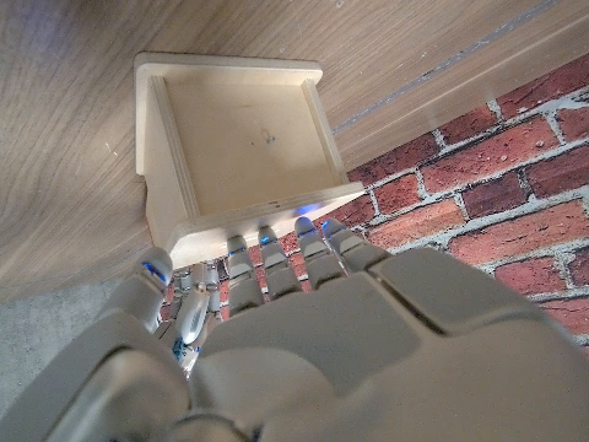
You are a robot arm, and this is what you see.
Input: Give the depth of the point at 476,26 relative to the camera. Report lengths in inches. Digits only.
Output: 11.3
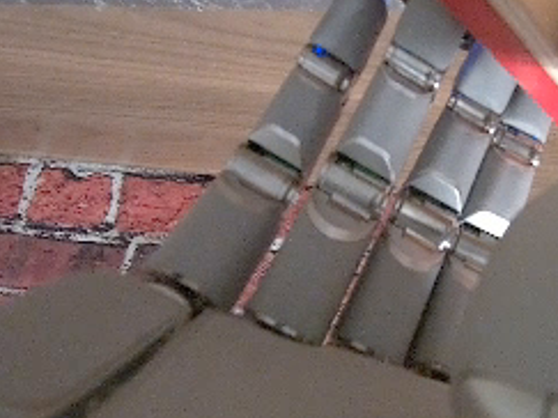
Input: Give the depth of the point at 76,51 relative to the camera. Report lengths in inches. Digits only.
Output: 15.8
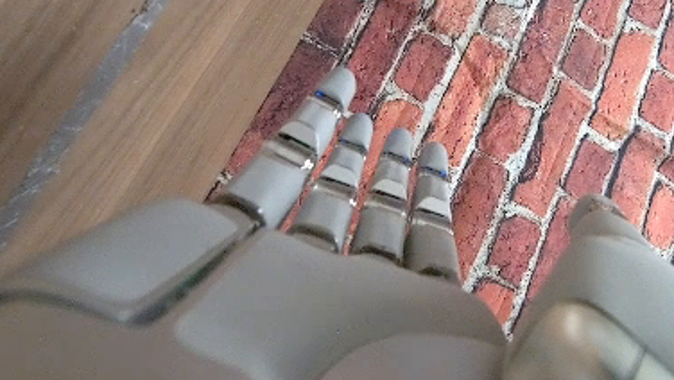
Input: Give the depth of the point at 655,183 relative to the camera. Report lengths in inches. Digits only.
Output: 19.5
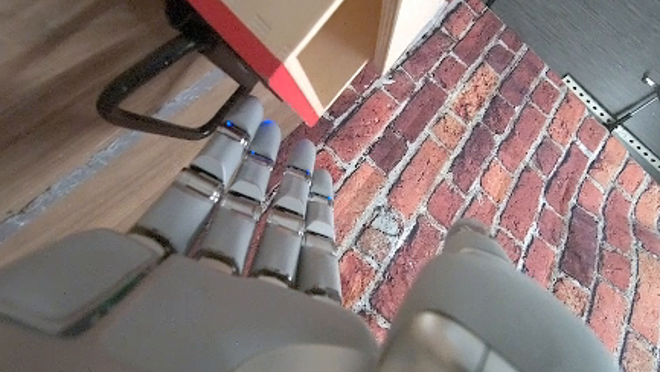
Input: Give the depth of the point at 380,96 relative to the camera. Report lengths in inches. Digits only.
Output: 27.6
